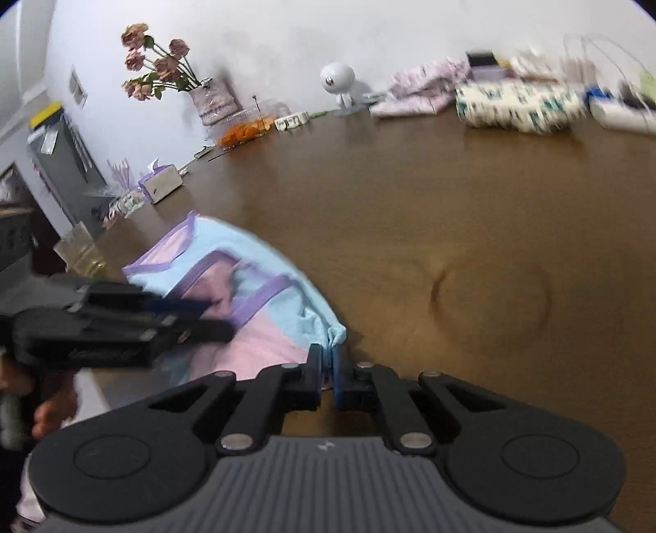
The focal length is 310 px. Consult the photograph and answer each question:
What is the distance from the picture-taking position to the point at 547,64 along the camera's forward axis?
1.120 ft

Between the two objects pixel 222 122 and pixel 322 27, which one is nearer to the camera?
pixel 322 27

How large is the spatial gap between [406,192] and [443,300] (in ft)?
0.48

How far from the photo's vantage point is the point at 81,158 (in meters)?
2.13

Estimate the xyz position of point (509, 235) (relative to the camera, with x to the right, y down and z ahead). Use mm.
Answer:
(132, -33, 197)

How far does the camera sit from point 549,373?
0.396 feet

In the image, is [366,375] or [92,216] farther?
[92,216]

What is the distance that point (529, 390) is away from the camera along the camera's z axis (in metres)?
0.12

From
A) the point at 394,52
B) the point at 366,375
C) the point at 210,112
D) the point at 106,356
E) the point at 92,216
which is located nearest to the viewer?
the point at 366,375

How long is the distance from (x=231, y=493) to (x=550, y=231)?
0.24m

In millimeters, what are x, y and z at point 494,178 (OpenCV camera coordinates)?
(161, -101, 256)

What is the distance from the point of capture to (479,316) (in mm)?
162

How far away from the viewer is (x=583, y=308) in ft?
0.44

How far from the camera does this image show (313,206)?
33.3cm

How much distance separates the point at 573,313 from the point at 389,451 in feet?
0.50

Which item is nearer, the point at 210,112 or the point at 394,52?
the point at 394,52

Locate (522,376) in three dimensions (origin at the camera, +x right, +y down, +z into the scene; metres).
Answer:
(0.097, 0.048, 0.127)

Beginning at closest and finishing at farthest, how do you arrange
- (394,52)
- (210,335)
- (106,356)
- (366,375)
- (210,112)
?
(366,375), (106,356), (210,335), (394,52), (210,112)

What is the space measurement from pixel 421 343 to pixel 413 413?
0.336 feet

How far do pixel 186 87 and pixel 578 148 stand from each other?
107.5 centimetres

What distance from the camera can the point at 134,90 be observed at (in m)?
0.79

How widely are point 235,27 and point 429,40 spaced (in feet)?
1.97

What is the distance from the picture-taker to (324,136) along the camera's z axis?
544mm
